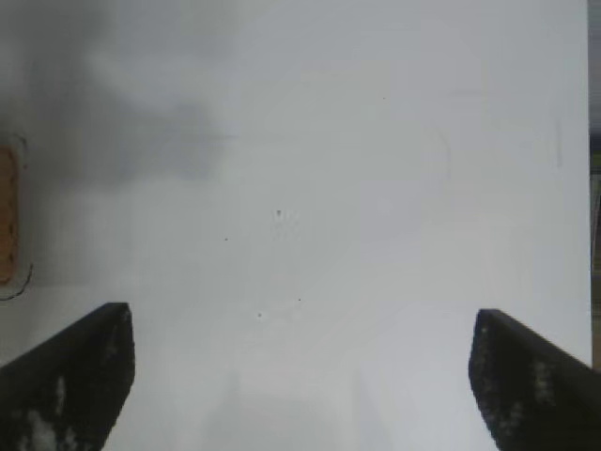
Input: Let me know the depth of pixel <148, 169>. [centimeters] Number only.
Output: 40.9
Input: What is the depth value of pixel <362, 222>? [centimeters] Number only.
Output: 41.0
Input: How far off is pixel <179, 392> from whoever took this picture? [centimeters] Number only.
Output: 40.1
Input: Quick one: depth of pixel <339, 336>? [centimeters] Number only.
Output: 40.6
